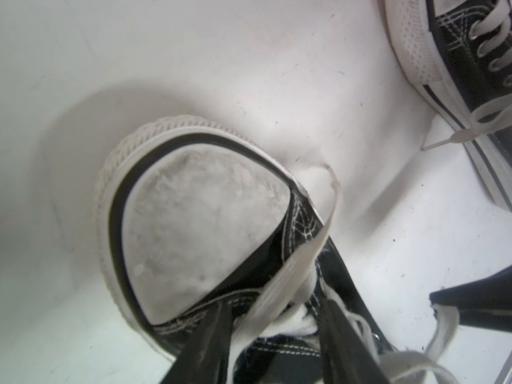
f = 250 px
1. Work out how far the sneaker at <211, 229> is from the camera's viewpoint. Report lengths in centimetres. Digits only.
8.8
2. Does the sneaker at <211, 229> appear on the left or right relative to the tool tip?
left
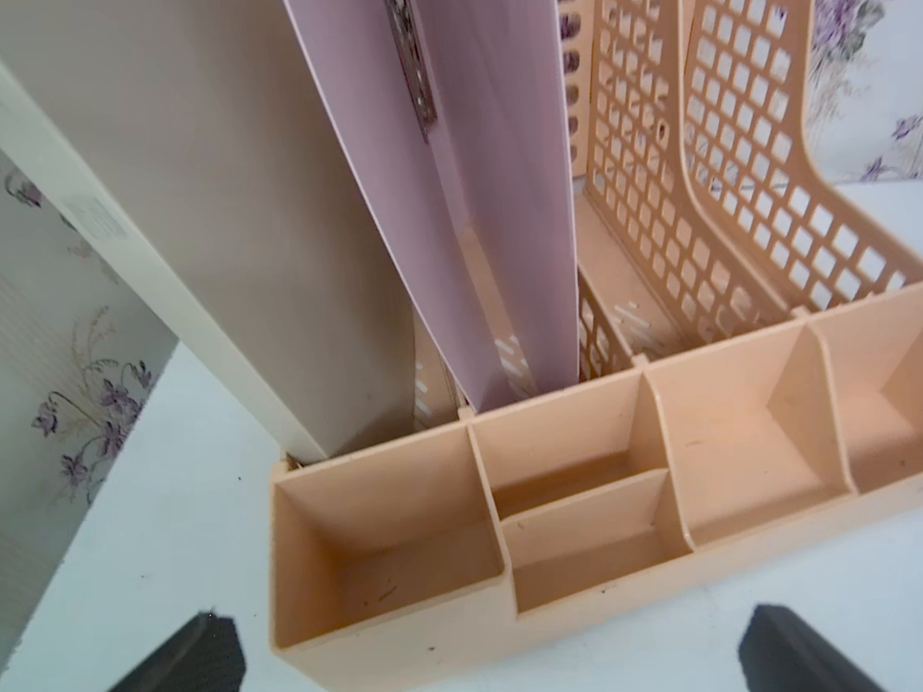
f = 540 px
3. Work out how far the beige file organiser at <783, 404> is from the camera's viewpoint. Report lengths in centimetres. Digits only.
27.1
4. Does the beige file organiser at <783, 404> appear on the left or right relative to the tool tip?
right
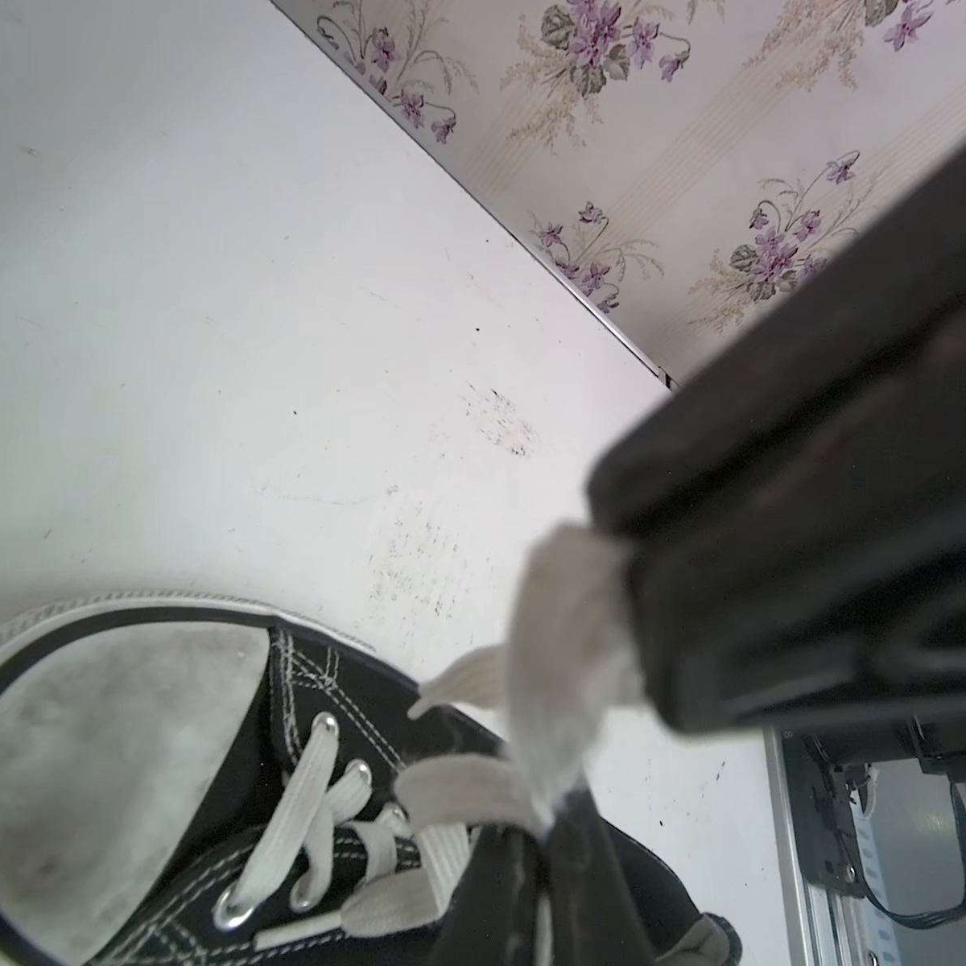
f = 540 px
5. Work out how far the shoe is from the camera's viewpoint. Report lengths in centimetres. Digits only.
11.5
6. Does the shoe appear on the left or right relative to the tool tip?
left
